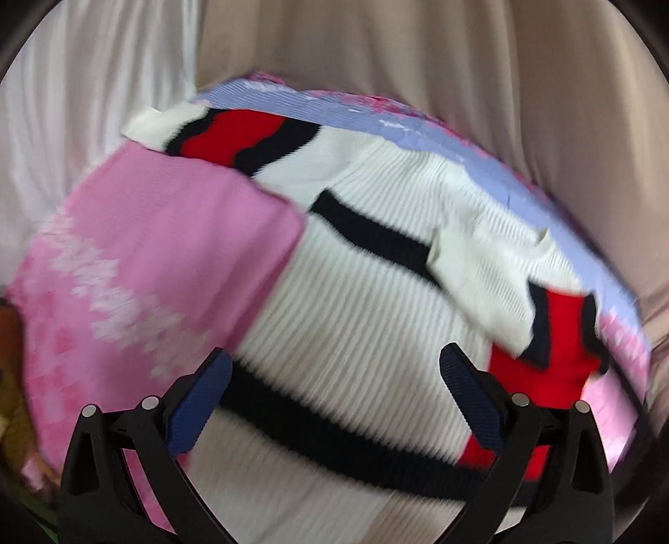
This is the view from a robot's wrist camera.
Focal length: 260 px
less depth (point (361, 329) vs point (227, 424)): point (227, 424)
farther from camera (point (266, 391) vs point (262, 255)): point (262, 255)
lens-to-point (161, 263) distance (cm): 21.0
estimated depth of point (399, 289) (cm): 23.5
